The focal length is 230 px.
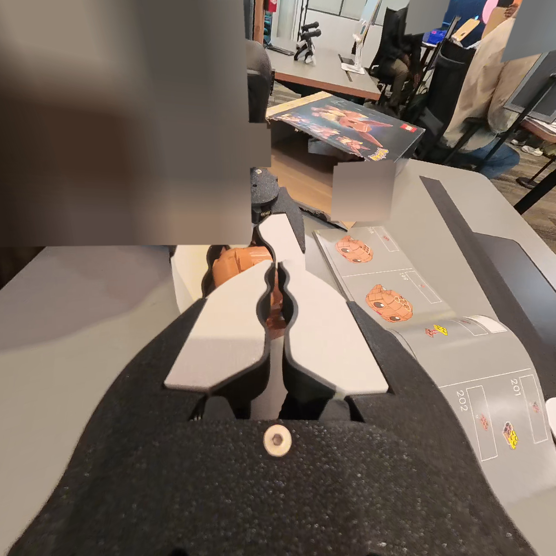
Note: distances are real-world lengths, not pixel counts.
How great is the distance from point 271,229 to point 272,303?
2.54 inches

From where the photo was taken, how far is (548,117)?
114.8cm

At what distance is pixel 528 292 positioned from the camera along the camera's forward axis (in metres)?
0.342

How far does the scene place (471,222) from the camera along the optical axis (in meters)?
0.439

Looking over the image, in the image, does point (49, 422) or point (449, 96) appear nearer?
point (49, 422)

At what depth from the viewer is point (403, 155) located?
424mm

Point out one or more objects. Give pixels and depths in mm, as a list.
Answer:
- lego box [346, 129]: 430 mm
- build [237, 261]: 153 mm

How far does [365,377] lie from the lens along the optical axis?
68mm

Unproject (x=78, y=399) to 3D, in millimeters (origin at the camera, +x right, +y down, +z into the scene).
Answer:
(-160, 97, 187)

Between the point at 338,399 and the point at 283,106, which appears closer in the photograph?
the point at 338,399

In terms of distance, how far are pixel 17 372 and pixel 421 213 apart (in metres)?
0.573

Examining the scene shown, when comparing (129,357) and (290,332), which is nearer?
(290,332)

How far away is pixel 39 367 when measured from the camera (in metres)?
0.197

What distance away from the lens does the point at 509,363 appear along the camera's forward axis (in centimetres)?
21.0

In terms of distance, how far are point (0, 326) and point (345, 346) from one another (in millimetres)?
306

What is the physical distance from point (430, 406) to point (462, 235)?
0.462 m

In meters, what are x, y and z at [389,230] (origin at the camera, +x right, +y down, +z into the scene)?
(0.185, -0.078, 0.386)

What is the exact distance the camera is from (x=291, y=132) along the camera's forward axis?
55.2cm
